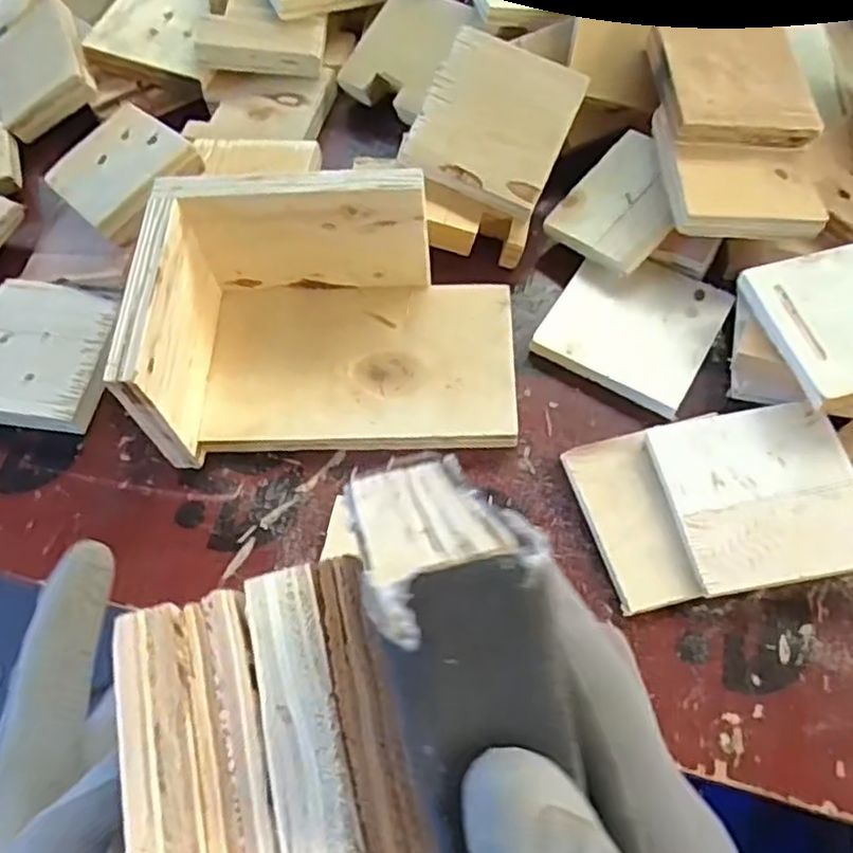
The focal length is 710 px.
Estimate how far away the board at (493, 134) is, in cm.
43.1
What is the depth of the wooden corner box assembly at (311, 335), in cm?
37.9
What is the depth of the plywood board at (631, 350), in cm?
42.1
